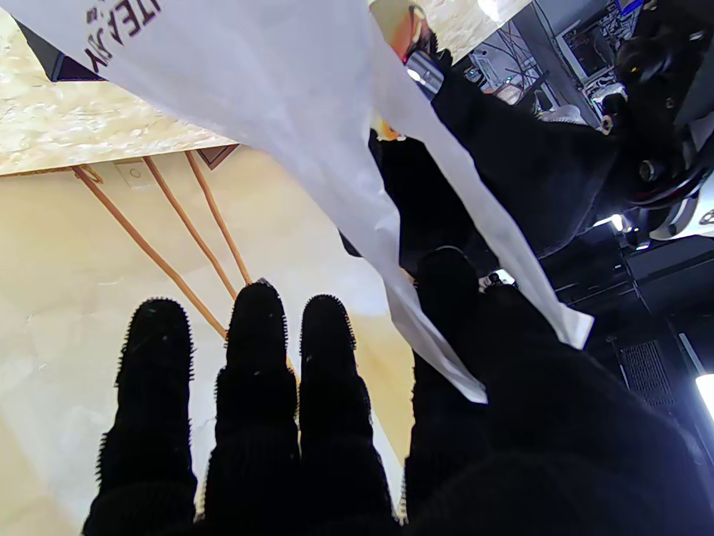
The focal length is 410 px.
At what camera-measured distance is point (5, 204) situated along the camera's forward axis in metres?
0.411

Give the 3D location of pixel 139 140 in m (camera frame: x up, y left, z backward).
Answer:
(0.155, 0.264, -0.494)

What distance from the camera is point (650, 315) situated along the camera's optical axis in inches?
98.73

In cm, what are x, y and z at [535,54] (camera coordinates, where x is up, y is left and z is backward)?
(106.3, -89.2, -199.8)

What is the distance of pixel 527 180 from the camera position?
0.527 feet

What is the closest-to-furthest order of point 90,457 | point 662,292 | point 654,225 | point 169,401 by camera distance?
point 169,401 → point 654,225 → point 90,457 → point 662,292

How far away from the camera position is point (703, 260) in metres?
2.596

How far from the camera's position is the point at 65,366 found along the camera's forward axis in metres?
0.380

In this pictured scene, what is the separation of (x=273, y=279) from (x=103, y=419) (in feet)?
0.944

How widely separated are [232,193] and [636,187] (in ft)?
1.840

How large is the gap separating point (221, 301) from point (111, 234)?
0.153m

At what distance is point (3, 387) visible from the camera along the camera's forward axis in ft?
1.109

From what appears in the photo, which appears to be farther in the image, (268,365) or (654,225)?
(654,225)

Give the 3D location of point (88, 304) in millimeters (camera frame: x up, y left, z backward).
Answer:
(-37, 279, -424)

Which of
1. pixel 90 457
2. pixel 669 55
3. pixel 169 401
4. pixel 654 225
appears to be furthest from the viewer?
pixel 90 457

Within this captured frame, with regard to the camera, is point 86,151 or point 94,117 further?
point 86,151

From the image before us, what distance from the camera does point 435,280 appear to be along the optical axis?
0.089 m

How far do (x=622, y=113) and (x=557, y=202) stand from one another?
7.0cm

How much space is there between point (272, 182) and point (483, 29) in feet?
1.699

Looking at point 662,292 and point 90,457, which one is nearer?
point 90,457

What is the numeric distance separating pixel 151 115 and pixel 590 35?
3.075 meters

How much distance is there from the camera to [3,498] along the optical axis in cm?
30.3

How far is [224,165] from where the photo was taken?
0.647 m
